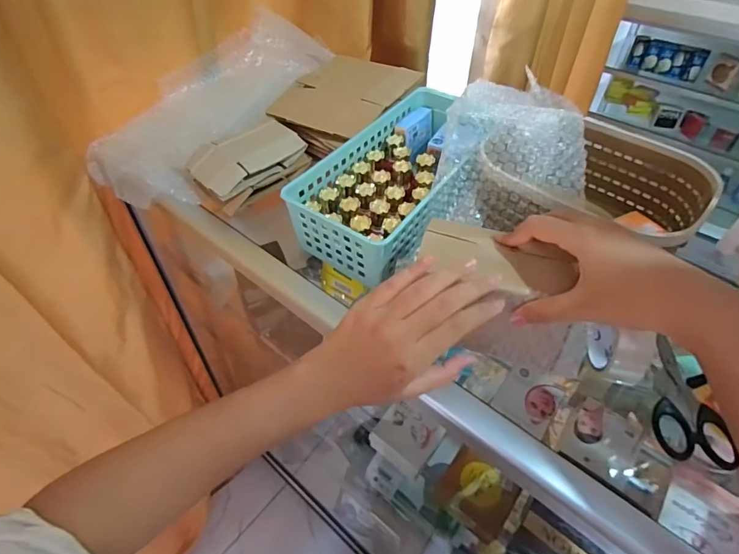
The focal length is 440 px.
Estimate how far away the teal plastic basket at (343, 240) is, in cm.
54.1
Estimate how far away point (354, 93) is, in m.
0.653
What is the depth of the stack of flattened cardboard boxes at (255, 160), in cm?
60.2
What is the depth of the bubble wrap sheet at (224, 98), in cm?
69.5
